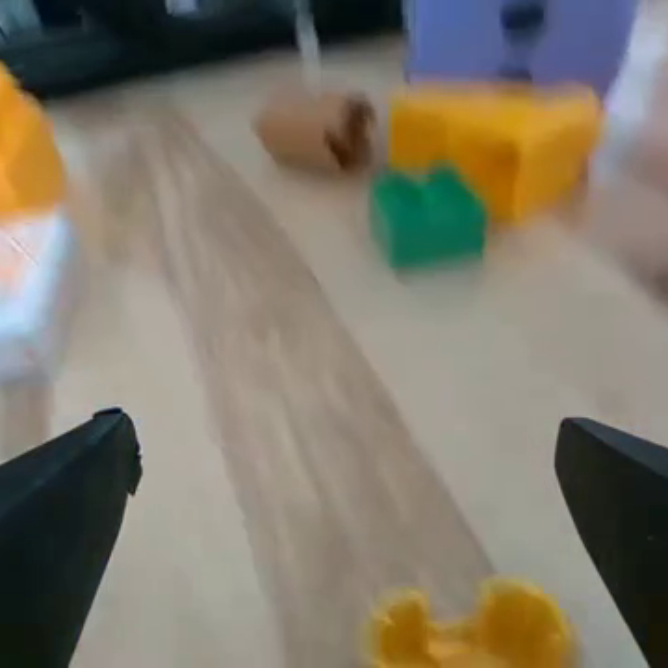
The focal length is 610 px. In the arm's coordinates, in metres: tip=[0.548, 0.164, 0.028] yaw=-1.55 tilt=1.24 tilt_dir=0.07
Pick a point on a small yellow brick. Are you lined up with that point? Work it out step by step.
Small yellow brick: at (475, 624)
Spot straight below the gripper: (364, 549)
Gap right in the image ≈ 0.019 m
Gap up in the image ≈ -0.023 m
Image right, in the arm's axes = (cos(yaw), sin(yaw)) = (cos(-1.55), sin(-1.55)) = (0.021, -1.000)
Image up, in the arm's axes = (-sin(yaw), cos(yaw)) = (1.000, 0.021)
Move = gap right × image right + gap up × image up = 0.019 × (0.021, -1.000) + (-0.023) × (1.000, 0.021) = (-0.023, -0.019) m
Goal = tip + move = (0.548, 0.164) + (-0.023, -0.019) = (0.525, 0.145) m
Length of the move = √((-0.023)² + (-0.019)²) = 0.030 m
Lined up (within 0.02 m)? 0.030 ≥ 0.02, so no
